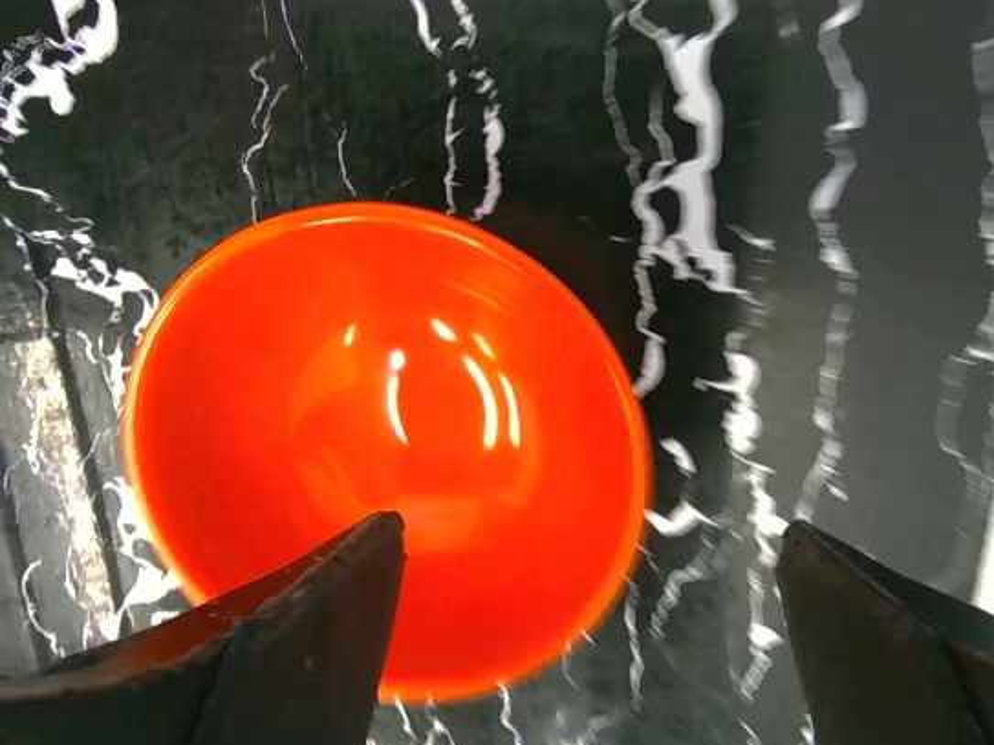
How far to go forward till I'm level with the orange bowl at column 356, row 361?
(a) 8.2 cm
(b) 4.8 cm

b

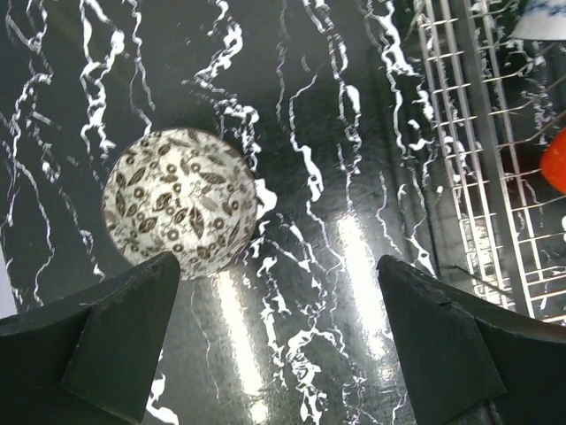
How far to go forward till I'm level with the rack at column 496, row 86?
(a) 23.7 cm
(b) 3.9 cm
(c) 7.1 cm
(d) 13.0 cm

a

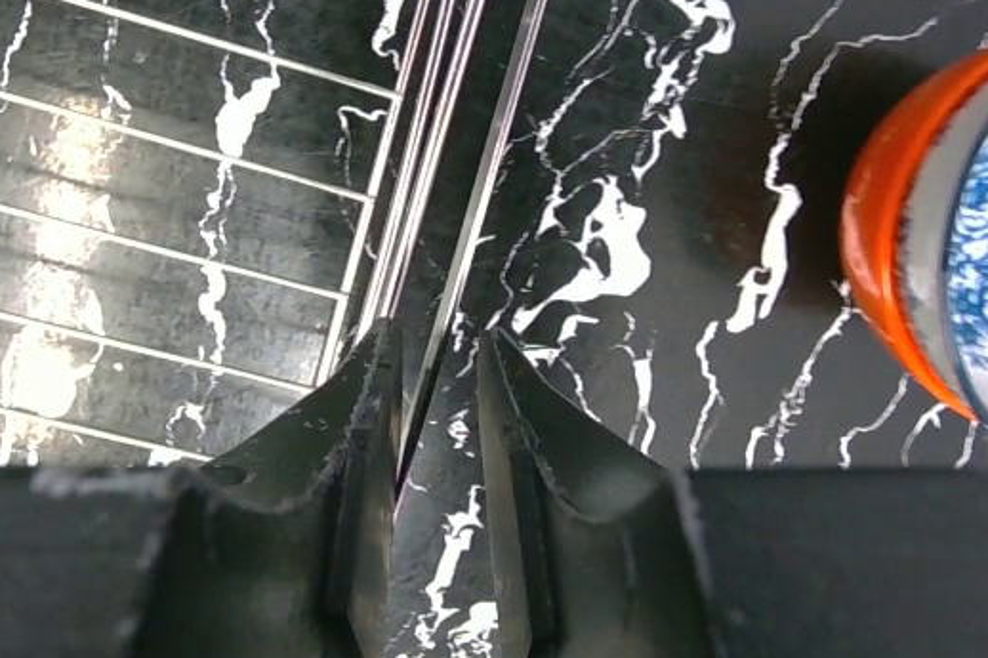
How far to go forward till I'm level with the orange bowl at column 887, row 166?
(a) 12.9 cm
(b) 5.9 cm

b

